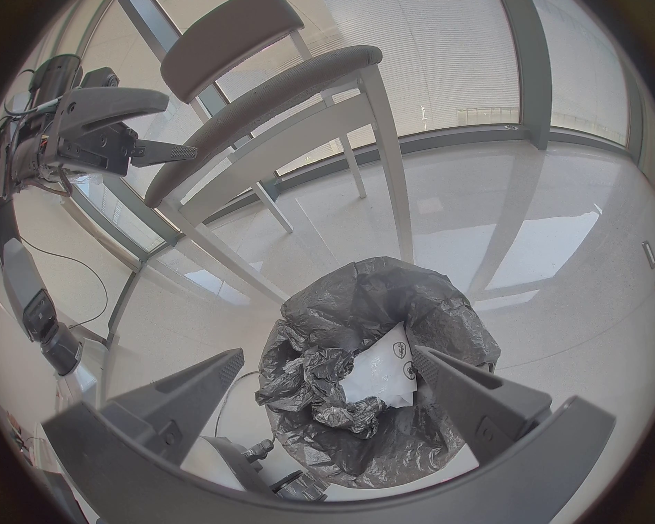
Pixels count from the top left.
Is it the case that point column 180, row 254 is closer to the camera than point column 179, row 339?
no

Point column 383, row 408 is how far from the camera? [inches] No need to be exact. Leave out the unit.
6

hey which is further back, point column 346, row 221 or point column 457, row 206
point column 346, row 221

How far away from the viewer does point column 184, row 344 sit? [inches] No need to be exact. Leave out the unit.
25

Let me check the distance from point column 179, row 339 to point column 444, row 343. [inches] No need to be exact. Leave out the unit.
41

What is the distance between the camera and point column 444, row 343? [inches] No need to be exact. Leave out the unit.
5

Find the distance between point column 457, row 206 and point column 346, row 221. [inches] No need to be exact. Leave out the unit.
15

What's the straight distance from point column 184, row 344 over to point column 180, row 254? [inches] No need to be exact. Leave out the unit.
39

